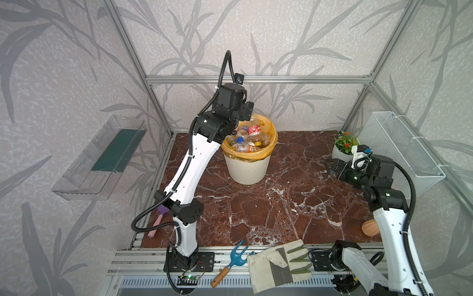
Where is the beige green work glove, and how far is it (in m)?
(290, 262), 0.740 m
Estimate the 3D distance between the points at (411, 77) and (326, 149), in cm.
53.0
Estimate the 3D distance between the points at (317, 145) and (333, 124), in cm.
20.6
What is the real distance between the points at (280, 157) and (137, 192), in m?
0.80
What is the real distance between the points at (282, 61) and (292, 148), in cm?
50.8
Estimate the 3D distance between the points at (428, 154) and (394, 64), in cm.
45.7
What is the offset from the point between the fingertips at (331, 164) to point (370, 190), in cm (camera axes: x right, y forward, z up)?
0.8, -22.6, -5.6
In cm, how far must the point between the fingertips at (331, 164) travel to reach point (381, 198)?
26.8
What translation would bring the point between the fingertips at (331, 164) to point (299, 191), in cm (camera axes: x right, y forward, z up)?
-7.2, 21.8, -16.5
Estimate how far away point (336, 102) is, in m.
1.10
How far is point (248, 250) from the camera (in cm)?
79.1
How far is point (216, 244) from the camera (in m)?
0.80
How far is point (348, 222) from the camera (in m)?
0.86
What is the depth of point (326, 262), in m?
0.74
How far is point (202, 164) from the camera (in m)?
0.47
